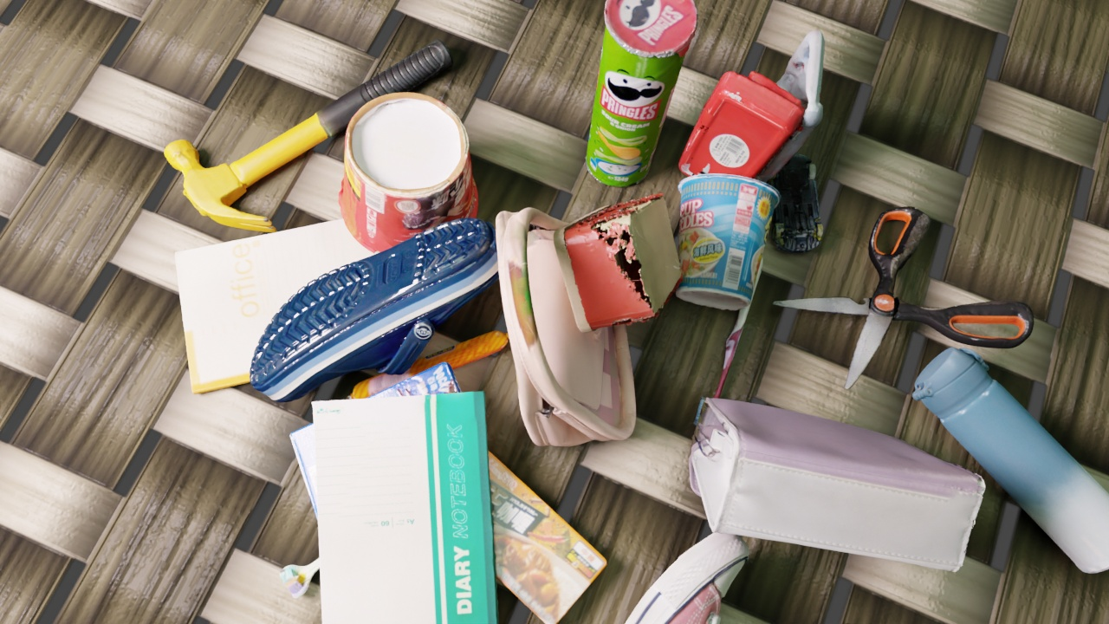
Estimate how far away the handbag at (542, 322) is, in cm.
65.3
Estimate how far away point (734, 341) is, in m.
0.761
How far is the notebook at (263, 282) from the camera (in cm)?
76.6
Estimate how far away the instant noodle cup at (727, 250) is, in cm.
75.7
